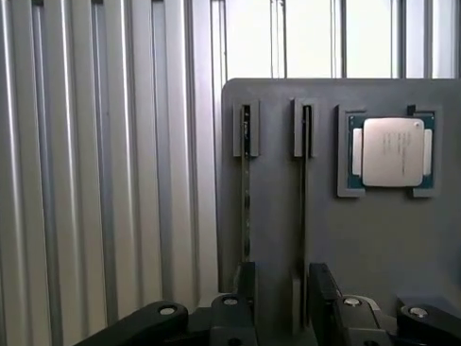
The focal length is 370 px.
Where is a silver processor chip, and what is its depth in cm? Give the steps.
Position in the image: (392, 140)
Endpoints: (394, 117), (394, 186)
Size in the image = 186 − 117 = 69 px
Real size ≈ 4.2 cm
Depth = focal length × real size ÷ size in the image = 370 × 4.2 ÷ 69 = 22.5 cm
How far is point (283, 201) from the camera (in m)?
0.243
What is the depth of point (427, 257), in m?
0.244
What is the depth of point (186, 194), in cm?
25.3
